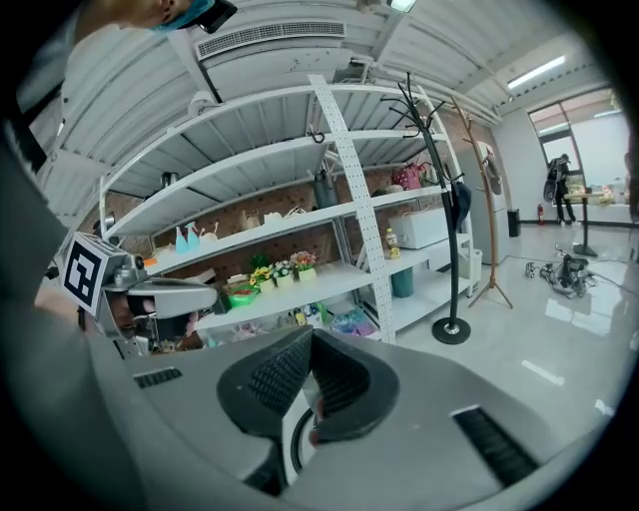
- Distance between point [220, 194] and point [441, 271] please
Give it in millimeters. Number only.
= 2562
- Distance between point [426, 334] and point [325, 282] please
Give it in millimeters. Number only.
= 877
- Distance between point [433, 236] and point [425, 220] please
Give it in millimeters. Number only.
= 145
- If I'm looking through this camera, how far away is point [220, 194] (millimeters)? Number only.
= 1044
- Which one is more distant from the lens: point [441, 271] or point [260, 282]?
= point [441, 271]
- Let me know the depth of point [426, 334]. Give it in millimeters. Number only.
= 911
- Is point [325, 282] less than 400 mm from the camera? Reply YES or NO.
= NO
